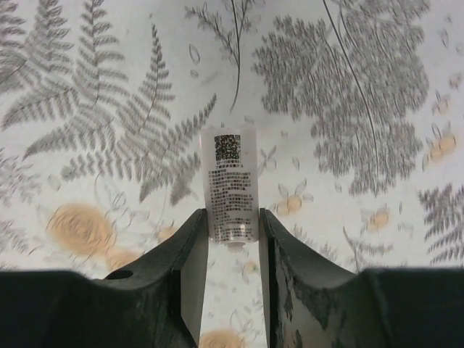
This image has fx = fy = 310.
What distance separates the object at pixel <232, 177> from the camera? (in mm) Answer: About 136 mm.
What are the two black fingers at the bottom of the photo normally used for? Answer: They are used for grasping and holding objects.
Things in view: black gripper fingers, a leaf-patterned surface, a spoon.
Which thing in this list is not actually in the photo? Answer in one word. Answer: Spoon
Before the grasp: does the object at pixel <232, 177> fit within a 47 mm grip aperture? Answer yes or no. Answer: Yes.
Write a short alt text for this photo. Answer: Gripper at a small printed white item on leaf-patterned surface
